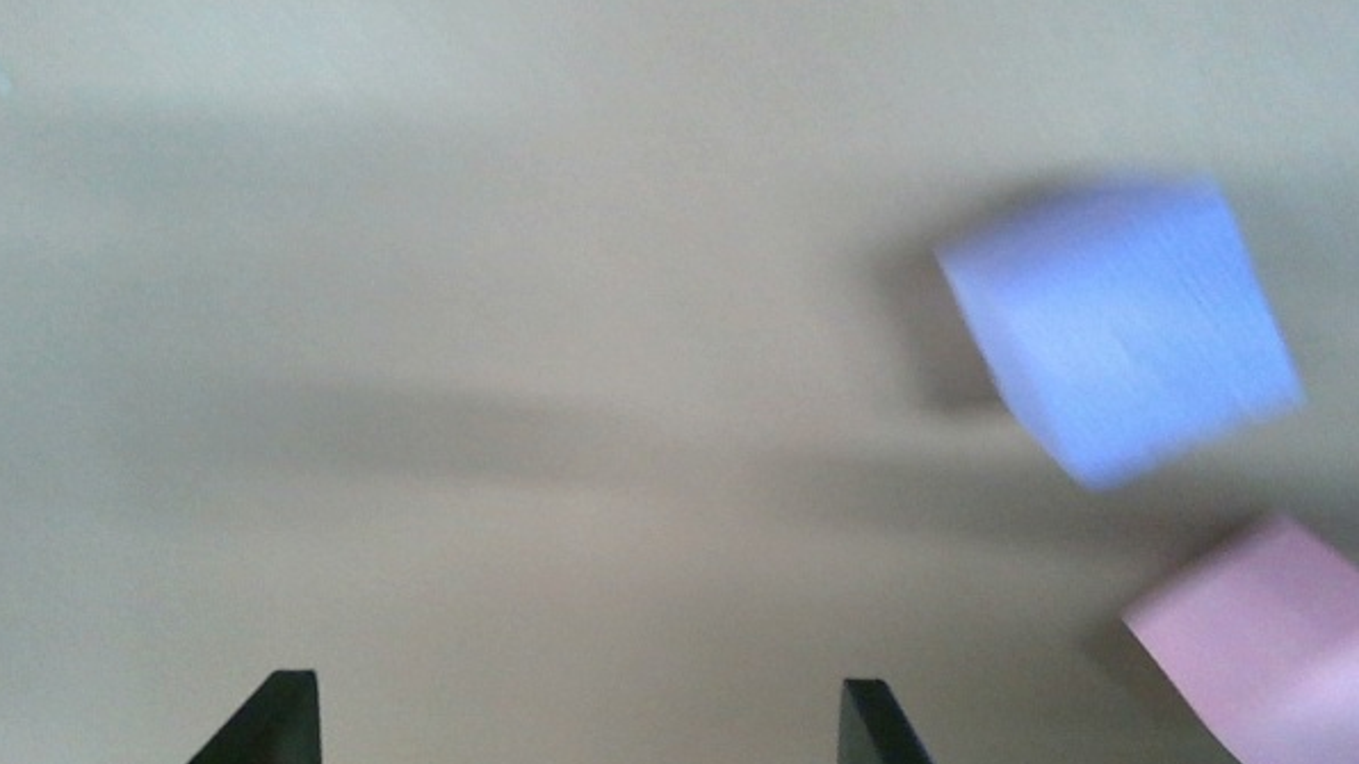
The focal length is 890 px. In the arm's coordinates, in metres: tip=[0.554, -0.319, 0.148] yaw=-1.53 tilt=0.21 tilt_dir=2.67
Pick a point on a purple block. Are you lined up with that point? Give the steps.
Purple block: at (1250, 630)
Where the gripper would land: (650, 449)
Error right in the picture ≈ 0.190 m
Error up in the picture ≈ -0.047 m
Picture right, in the arm's axes = (cos(yaw), sin(yaw)) = (cos(-1.53), sin(-1.53)) = (0.041, -0.999)
Picture up, in the arm's axes = (-sin(yaw), cos(yaw)) = (0.999, 0.041)
Move = error right × picture right + error up × picture up = 0.190 × (0.041, -0.999) + (-0.047) × (0.999, 0.041) = (-0.039, -0.192) m
Goal = tip + move = (0.554, -0.319) + (-0.039, -0.192) = (0.515, -0.511) m
Length of the move = √((-0.039)² + (-0.192)²) = 0.196 m
Lined up (within 0.02 m)? 0.196 ≥ 0.02, so no
